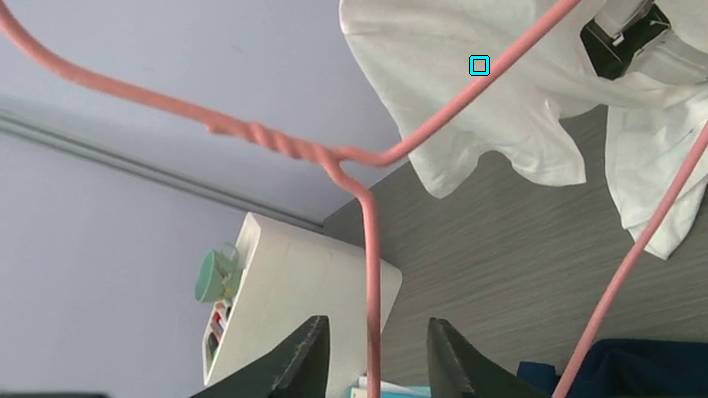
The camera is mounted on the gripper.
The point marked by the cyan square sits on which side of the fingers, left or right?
It's right for the point marked by the cyan square.

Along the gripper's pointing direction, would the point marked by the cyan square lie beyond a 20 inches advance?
no

